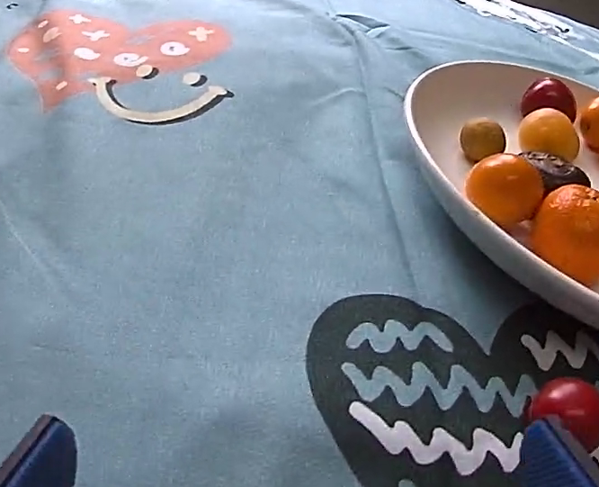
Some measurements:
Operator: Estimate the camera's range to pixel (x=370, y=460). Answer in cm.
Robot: Pixel (x=370, y=460) is at a depth of 16.9 centimeters.
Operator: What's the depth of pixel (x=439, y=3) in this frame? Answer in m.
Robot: Pixel (x=439, y=3) has a depth from the camera of 0.510 meters.
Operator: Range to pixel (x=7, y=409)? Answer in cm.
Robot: The distance between the lens and pixel (x=7, y=409) is 15.9 centimeters.
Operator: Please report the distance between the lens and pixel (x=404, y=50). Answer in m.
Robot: Measured from the camera, pixel (x=404, y=50) is 0.392 meters away.
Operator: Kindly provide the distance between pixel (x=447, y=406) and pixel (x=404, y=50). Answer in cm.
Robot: The 3D distance between pixel (x=447, y=406) and pixel (x=404, y=50) comes to 28.9 centimeters.
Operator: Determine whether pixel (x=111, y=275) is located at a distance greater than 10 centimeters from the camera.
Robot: yes
